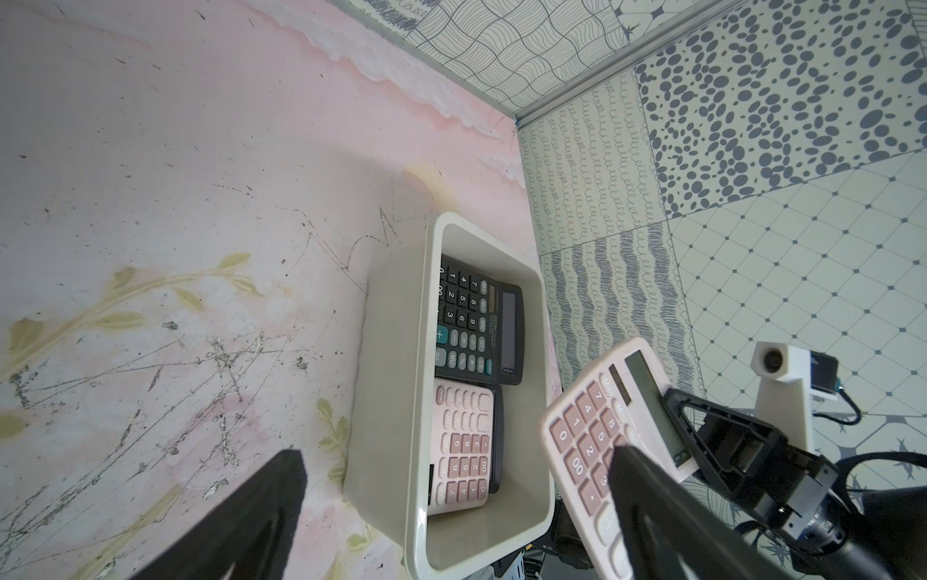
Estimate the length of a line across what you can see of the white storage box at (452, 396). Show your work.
Physical size: about 23.1 cm
Endpoints: (355, 396), (549, 396)
Size in the image = 549 - 355 = 194 px
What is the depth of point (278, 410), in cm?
30.9
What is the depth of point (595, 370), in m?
0.27
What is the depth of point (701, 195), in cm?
63.0
